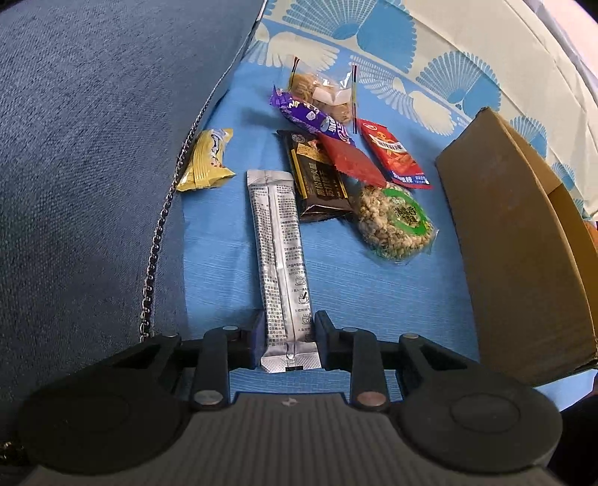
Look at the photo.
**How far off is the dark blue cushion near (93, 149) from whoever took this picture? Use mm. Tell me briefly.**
64mm or so.

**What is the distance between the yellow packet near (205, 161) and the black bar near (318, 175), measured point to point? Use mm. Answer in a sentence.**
I get 102mm.

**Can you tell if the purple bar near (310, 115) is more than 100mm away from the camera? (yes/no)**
yes

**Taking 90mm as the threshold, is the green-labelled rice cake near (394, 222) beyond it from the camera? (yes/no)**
yes

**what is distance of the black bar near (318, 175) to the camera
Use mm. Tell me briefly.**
235mm or so.

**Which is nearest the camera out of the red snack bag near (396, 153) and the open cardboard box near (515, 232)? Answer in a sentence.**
The open cardboard box is closer.

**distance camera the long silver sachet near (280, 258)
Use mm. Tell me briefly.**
Looks like 180mm.

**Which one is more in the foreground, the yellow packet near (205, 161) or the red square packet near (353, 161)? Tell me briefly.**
The yellow packet, by the look of it.

